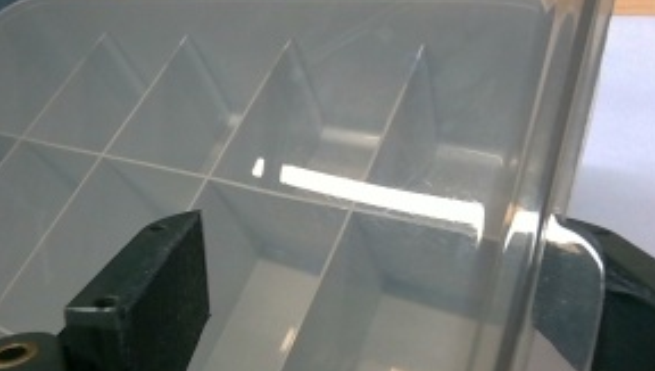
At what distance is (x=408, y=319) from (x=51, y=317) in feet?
0.485

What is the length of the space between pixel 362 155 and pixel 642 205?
11.6 cm

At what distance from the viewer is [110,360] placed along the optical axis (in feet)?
0.218

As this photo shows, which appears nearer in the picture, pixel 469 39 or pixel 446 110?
pixel 469 39

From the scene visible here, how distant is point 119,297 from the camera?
0.069 meters

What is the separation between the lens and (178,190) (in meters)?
0.208

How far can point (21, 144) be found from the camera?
0.804ft

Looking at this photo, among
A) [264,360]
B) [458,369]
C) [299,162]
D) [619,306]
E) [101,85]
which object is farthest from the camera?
[101,85]

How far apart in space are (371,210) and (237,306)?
9.1cm

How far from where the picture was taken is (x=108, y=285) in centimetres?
7.2

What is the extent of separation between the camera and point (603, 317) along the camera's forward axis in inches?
2.99

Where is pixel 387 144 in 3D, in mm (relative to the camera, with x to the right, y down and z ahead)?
(21, -14, 173)

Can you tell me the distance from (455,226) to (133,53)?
0.722 feet

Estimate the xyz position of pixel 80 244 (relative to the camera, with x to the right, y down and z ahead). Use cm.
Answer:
(-10.6, 2.6, 21.1)

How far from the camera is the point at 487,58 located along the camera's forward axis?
177mm

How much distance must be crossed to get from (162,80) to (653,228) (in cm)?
21.8

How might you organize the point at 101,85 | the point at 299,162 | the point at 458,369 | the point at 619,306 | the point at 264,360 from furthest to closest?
the point at 101,85 > the point at 299,162 > the point at 264,360 > the point at 458,369 > the point at 619,306

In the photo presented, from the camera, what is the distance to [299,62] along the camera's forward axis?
0.732 ft

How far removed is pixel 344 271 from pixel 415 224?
1.10 inches

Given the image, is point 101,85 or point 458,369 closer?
point 458,369

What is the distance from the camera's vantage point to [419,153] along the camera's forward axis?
194 millimetres

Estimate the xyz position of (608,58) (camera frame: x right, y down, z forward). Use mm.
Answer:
(131, -59, 231)

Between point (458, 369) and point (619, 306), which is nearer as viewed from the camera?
point (619, 306)
